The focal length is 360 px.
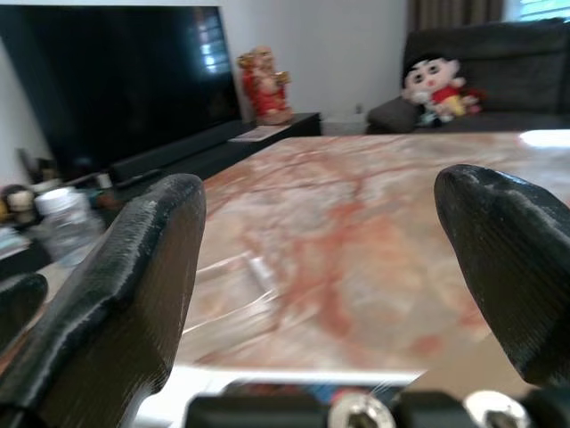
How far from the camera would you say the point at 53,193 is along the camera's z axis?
14.32 inches

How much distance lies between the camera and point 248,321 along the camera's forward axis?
0.339 m

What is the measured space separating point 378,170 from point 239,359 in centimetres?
44.4

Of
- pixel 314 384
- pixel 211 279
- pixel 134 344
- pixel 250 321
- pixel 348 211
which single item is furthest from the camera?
pixel 348 211

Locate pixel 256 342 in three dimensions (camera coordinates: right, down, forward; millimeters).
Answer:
(-22, 117, 313)

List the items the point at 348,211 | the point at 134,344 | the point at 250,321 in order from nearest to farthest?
the point at 134,344
the point at 250,321
the point at 348,211

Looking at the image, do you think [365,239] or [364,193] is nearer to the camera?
[365,239]

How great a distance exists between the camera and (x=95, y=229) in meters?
0.387

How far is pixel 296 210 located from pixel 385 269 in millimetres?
200

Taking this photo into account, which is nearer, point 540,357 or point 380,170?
point 540,357

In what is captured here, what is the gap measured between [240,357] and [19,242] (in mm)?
855

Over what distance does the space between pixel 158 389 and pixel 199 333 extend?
281mm

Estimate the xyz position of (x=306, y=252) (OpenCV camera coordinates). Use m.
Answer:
(0.029, 0.053, 0.432)

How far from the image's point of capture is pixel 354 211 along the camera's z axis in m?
0.508

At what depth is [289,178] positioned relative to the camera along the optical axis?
683mm

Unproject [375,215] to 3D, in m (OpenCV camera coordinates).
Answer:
(0.127, 0.009, 0.489)

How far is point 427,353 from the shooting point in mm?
270

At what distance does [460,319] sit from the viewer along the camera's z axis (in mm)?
295

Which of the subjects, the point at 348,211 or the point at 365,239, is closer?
the point at 365,239

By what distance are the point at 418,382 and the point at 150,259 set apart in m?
0.200

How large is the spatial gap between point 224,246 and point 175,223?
1.368 ft

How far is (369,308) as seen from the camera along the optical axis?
327 millimetres

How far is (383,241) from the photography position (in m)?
0.425
